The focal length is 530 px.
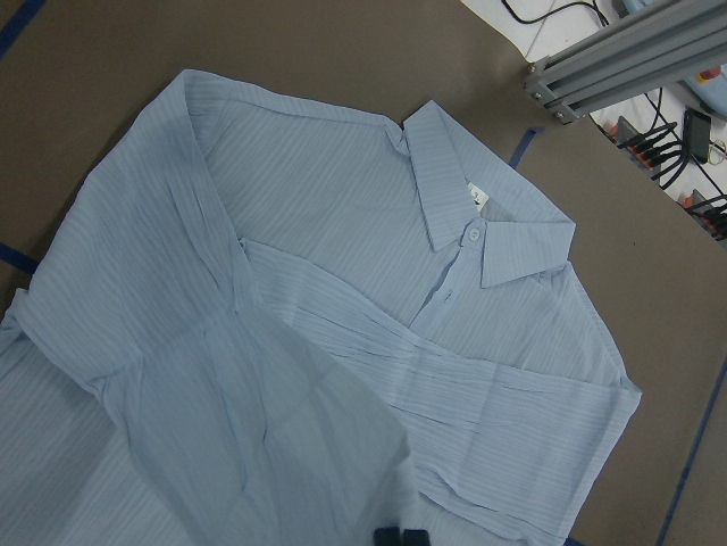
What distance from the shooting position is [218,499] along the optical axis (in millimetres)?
324

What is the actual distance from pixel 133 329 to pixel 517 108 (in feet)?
1.346

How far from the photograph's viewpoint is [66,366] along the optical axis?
13.68 inches

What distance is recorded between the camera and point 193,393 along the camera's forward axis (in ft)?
1.185

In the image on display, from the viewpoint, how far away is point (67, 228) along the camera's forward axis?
36.5 cm

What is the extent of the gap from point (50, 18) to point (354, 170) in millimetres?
248

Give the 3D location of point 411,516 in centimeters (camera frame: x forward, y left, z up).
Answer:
(17.8, -1.6, -8.1)

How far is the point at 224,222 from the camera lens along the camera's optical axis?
16.33 inches

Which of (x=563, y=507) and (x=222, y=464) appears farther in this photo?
(x=563, y=507)

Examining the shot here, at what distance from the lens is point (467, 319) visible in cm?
50.6

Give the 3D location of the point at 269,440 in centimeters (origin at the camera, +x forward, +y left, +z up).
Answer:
(29.2, 5.2, -9.1)

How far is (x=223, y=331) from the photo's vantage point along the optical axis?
15.13 inches

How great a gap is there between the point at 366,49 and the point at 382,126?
0.069m

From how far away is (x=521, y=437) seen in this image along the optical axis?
528mm

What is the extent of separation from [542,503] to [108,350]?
43.2 cm

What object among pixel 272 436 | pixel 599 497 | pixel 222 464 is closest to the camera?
pixel 272 436

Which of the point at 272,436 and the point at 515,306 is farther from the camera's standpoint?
the point at 515,306

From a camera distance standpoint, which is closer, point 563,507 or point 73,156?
point 73,156

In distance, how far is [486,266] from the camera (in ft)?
1.682

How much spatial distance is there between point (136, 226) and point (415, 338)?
0.250 m

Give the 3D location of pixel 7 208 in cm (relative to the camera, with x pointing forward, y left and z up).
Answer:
(35.8, 24.3, 4.6)

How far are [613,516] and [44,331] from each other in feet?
1.917

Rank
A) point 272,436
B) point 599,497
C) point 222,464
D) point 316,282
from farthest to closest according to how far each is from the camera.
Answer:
point 599,497
point 316,282
point 222,464
point 272,436
